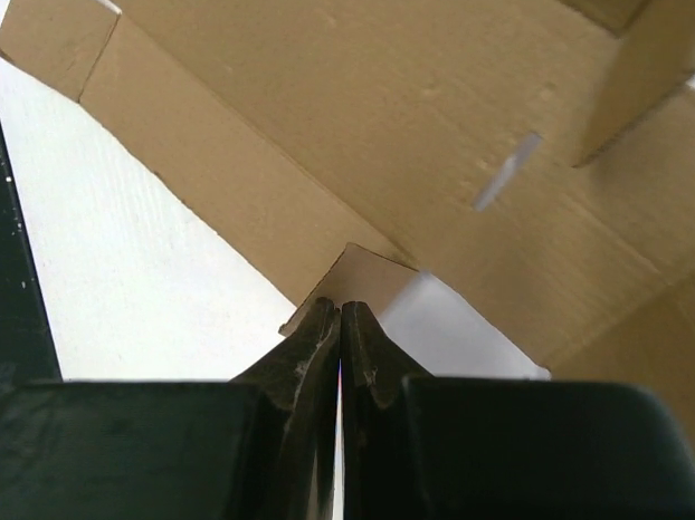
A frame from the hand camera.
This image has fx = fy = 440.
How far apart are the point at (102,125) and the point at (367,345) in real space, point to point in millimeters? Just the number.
182

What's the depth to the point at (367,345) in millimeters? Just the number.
97

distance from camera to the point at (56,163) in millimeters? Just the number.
219

